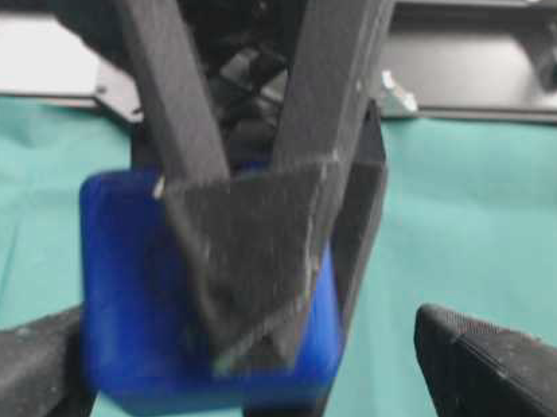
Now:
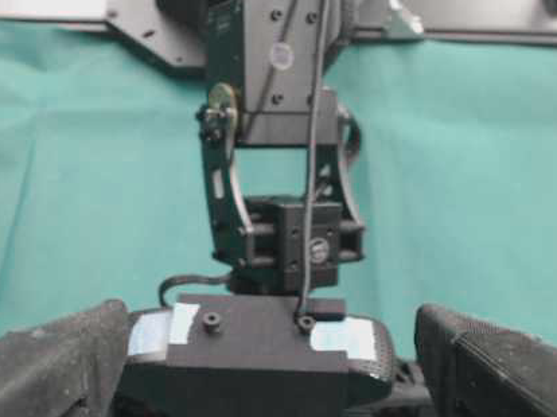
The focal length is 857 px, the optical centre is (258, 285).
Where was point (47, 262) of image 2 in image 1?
hidden
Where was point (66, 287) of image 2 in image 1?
hidden
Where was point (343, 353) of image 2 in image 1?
moved
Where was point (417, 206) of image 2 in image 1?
[412, 291]
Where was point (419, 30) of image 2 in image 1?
[412, 107]
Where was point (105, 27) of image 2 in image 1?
[94, 103]
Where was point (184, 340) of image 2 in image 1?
moved
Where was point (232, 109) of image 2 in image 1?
moved
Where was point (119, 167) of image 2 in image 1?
hidden
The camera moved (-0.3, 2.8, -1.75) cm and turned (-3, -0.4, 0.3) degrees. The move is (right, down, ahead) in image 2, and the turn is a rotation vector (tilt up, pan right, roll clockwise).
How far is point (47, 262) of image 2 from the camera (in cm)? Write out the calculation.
In image 1: hidden, so can't triangulate
Estimated depth ≈ 54.4 cm
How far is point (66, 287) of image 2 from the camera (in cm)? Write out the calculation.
In image 1: hidden, so can't triangulate
Estimated depth ≈ 53.2 cm
